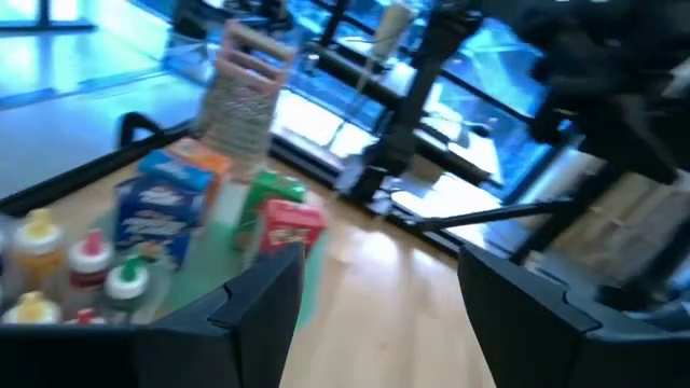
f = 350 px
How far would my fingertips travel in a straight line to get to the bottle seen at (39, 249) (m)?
0.329 meters

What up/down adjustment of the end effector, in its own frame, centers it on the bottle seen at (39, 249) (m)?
0.086 meters down

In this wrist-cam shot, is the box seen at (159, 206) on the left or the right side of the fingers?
left

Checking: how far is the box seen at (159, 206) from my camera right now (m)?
0.344 meters

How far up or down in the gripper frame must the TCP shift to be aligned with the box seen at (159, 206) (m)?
0.070 meters down

